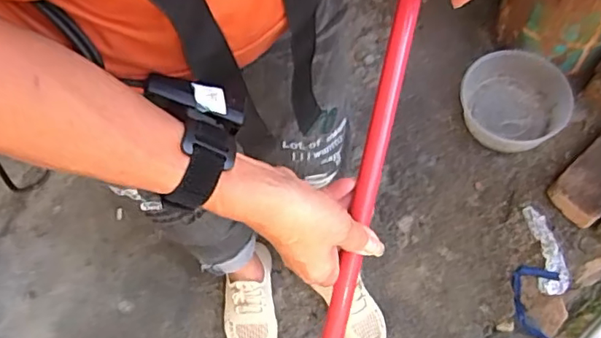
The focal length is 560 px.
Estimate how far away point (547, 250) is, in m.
1.164
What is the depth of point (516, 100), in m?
1.208
